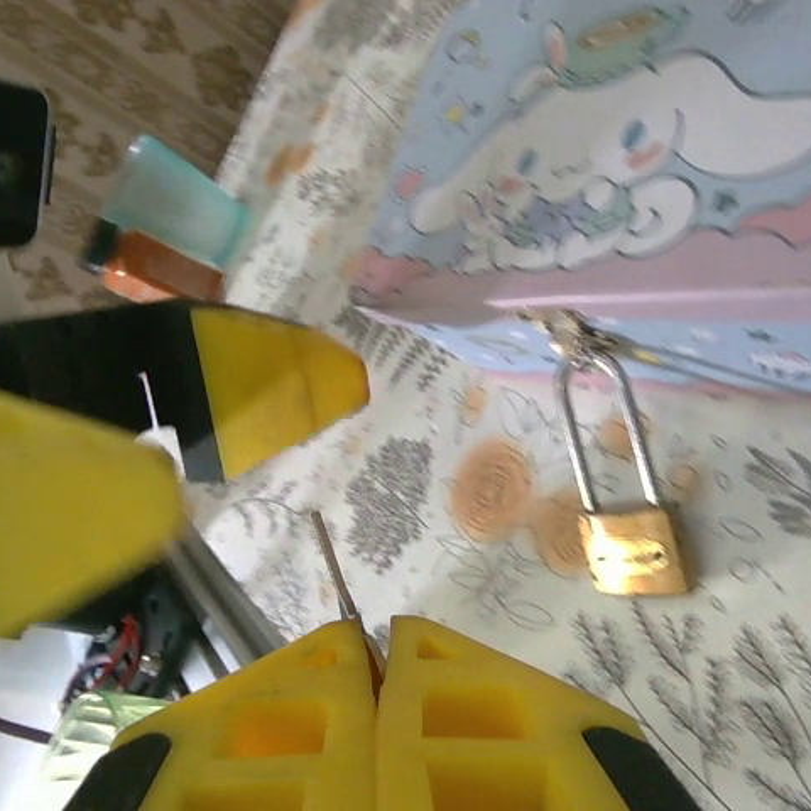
> Estimate the sideways and vertical offset of the flat pale-blue tin at (x=700, y=203) from the gripper's line of sight.
Options: right: 7.3 centimetres, up: 5.1 centimetres | left: 7.3 centimetres, down: 5.1 centimetres | left: 7.3 centimetres, up: 5.1 centimetres | right: 7.3 centimetres, down: 5.1 centimetres
right: 7.3 centimetres, up: 5.1 centimetres
> L/R offset to the small brass-gold padlock at (x=632, y=553) from the tips?
Options: right: 7.6 centimetres | left: 7.6 centimetres
right: 7.6 centimetres
> What's the approach distance from the fingertips to the small brass-gold padlock at (x=632, y=553)?
Options: 8.2 centimetres | 4.1 centimetres
8.2 centimetres
> From the fingertips, how far forward (along the gripper axis) is the flat pale-blue tin at (x=700, y=203)?
Options: 28.4 centimetres | 7.9 centimetres | 15.0 centimetres
7.9 centimetres
